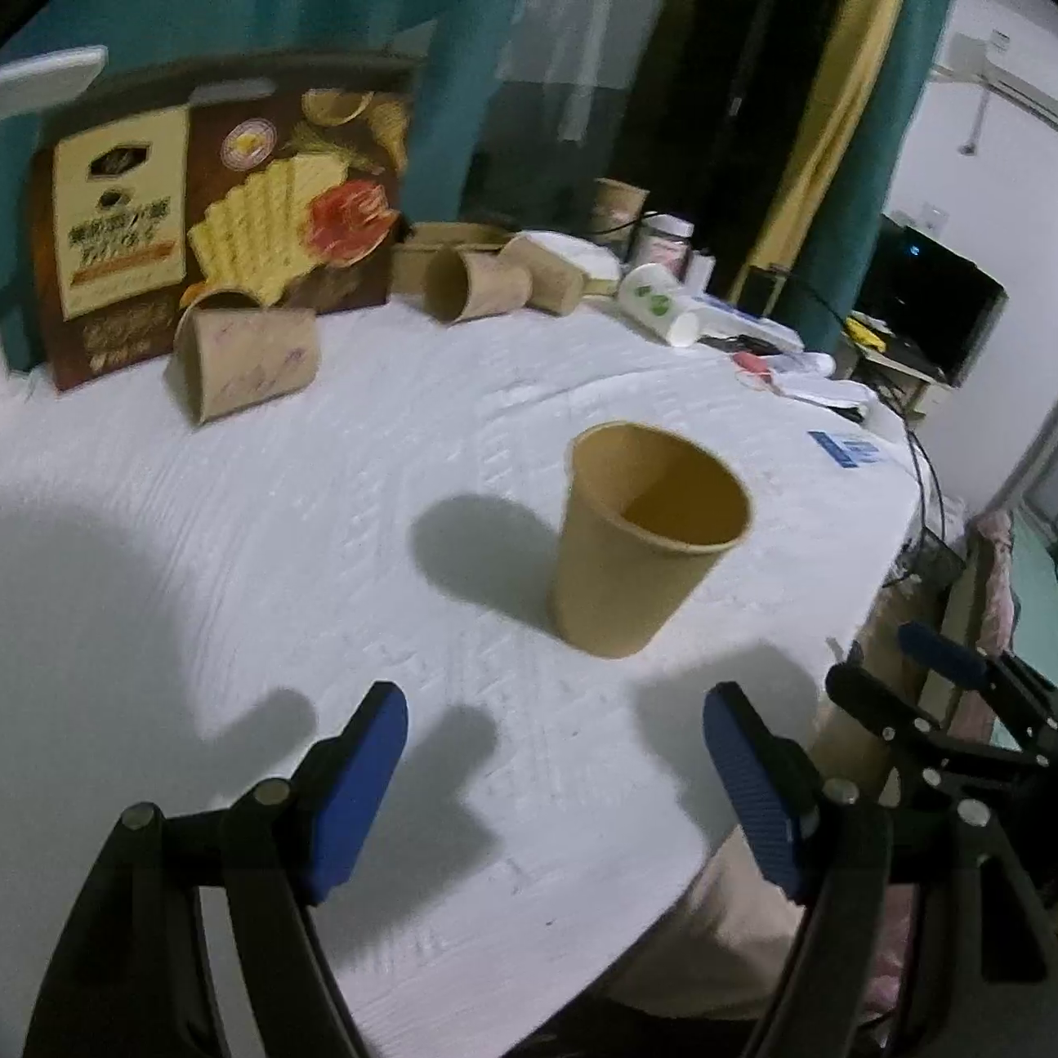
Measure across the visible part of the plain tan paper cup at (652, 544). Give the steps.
Real size ≈ 9.3 cm
Opposite edges: (637, 652), (668, 431)
Apparent size = sqrt((668 - 637)^2 + (652 - 431)^2) = 223 px
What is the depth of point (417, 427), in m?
0.299
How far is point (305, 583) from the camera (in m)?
0.202
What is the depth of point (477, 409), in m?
0.327
